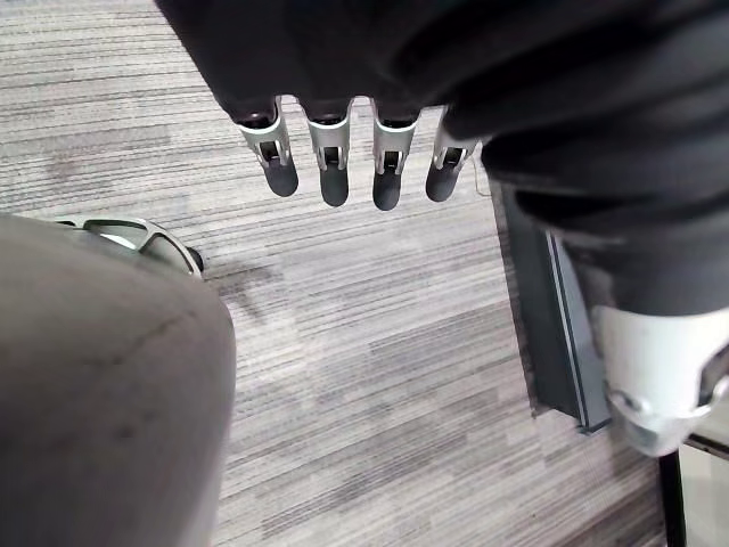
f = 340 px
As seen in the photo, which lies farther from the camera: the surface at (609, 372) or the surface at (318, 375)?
surface at (318, 375)
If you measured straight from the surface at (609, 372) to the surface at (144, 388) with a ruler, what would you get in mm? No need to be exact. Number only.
161
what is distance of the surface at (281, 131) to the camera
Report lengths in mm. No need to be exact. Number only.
125
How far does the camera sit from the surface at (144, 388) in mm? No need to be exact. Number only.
135
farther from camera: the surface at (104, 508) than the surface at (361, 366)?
Nope
